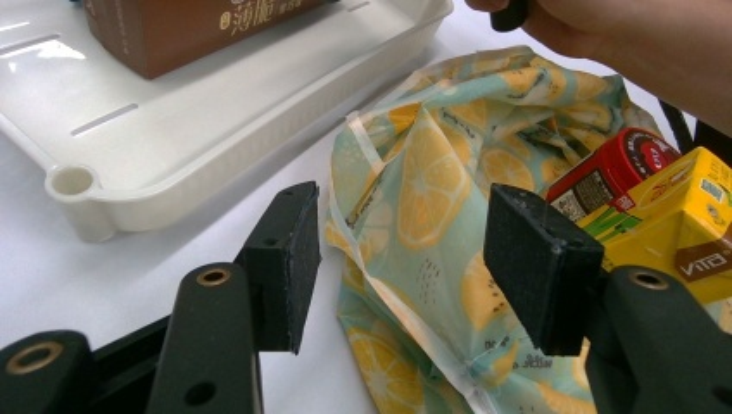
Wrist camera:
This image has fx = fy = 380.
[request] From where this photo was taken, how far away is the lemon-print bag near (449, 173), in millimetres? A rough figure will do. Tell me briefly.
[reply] Roughly 134 millimetres from the viewpoint.
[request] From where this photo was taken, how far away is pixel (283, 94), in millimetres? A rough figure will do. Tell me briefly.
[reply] Roughly 248 millimetres from the viewpoint.
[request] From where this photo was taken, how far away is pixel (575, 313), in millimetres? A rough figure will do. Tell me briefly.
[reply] Roughly 74 millimetres from the viewpoint.
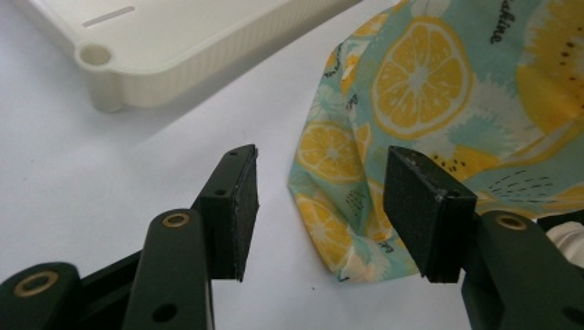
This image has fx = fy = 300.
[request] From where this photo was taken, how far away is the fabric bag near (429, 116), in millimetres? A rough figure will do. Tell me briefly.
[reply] Roughly 111 millimetres from the viewpoint.
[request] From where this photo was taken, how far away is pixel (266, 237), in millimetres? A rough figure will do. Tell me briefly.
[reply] Roughly 174 millimetres from the viewpoint.
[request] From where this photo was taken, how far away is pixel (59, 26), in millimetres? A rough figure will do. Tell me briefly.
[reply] Roughly 139 millimetres from the viewpoint.
